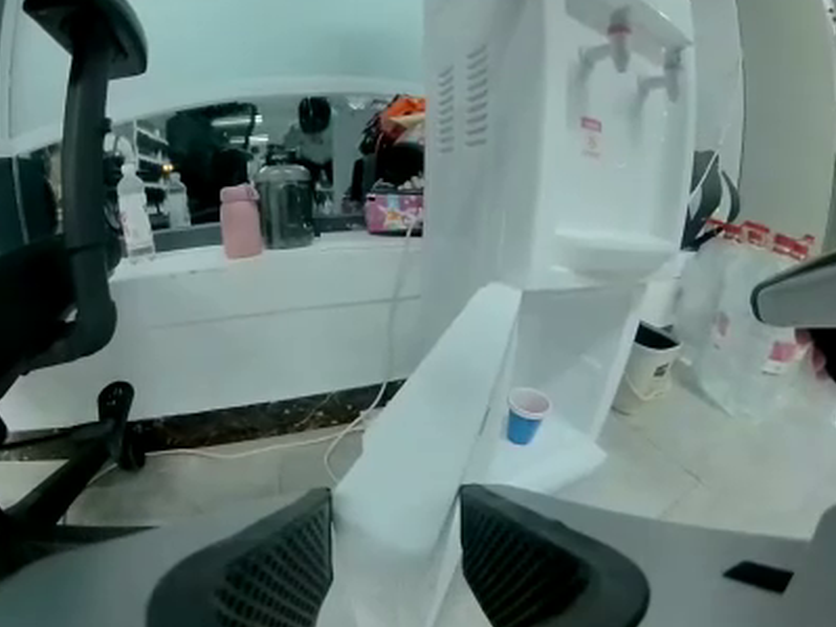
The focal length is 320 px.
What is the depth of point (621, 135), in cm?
27.6
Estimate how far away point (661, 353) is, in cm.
59.0
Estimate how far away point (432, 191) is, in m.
0.45
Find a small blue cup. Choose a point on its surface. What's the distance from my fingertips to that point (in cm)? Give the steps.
Where the fingertips would meet: at (411, 481), depth ≈ 11.0 cm
Small blue cup: at (526, 418), depth ≈ 47.3 cm
Ahead = object depth - fingertip depth = 47.3 - 11.0 = 36.3 cm
Right of the fingertips ≈ 20.9 cm
Down from the fingertips ≈ 7.9 cm
Total distance = sqrt(ahead^2 + right^2 + down^2) = sqrt(36.3^2 + 20.9^2 + 7.9^2) = 42.6 cm
